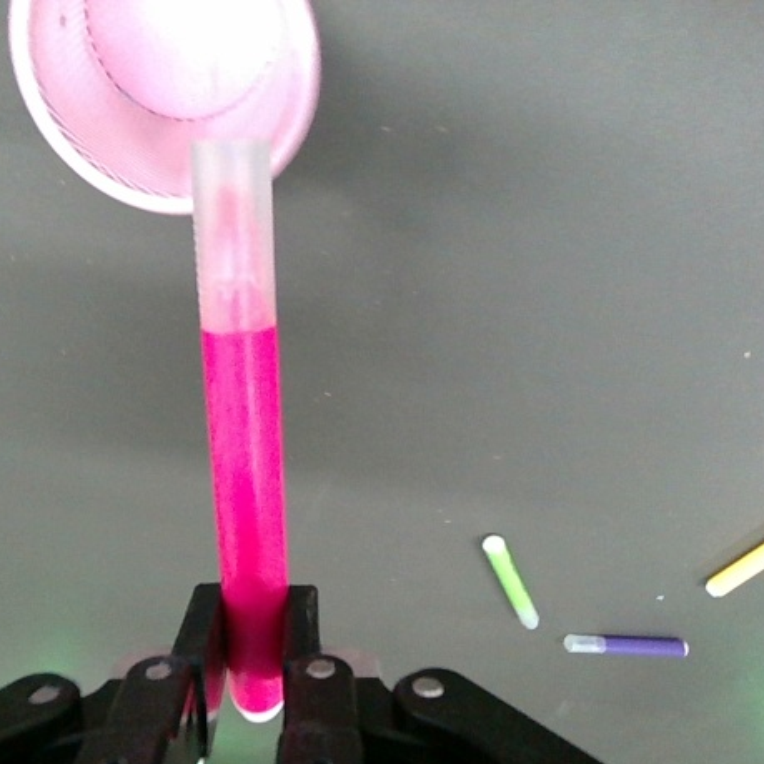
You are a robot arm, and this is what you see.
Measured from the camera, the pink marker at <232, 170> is 11cm away.
